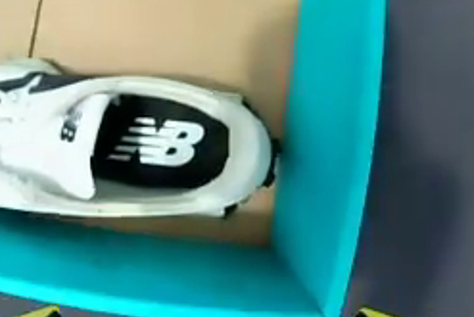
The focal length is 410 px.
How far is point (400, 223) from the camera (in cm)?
32.5
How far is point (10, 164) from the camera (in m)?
0.204
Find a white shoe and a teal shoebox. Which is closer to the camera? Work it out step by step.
White shoe: at (77, 145), depth ≈ 19.1 cm
Teal shoebox: at (336, 43), depth ≈ 21.3 cm
Compare the depths: 19.1 < 21.3
Closer: white shoe
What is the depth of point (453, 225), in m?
0.328
